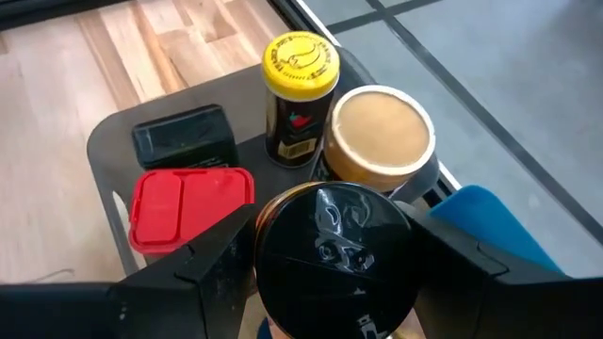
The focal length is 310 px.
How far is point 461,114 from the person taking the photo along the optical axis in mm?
1428

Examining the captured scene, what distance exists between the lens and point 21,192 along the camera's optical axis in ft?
0.804

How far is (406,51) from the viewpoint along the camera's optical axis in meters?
1.577

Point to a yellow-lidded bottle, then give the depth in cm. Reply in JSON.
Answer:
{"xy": [300, 87], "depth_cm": 18.3}

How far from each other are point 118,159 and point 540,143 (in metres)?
1.720

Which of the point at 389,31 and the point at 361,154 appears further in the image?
the point at 389,31

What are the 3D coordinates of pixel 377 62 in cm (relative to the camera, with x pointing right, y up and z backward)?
(38.2, 52.8, -151.6)

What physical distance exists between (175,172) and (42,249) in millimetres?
145

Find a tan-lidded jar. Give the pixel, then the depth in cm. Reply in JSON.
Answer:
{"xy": [379, 137], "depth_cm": 16.6}

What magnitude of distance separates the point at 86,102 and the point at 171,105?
5.67 inches

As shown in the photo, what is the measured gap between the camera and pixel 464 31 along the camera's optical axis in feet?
5.559

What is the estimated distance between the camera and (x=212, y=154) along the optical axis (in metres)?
0.188

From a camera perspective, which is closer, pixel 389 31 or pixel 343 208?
pixel 343 208

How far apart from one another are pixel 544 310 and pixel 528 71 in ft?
6.591

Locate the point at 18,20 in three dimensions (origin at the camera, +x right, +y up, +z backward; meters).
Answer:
(-0.291, 0.155, -0.316)

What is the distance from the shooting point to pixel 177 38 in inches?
13.26

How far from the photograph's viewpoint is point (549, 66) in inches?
64.03

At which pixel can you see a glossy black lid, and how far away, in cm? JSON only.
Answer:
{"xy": [334, 247], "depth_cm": 8.4}

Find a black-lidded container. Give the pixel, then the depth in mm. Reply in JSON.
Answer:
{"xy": [184, 137], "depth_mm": 186}

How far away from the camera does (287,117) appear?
0.208m

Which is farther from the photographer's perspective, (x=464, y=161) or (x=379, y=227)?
(x=464, y=161)
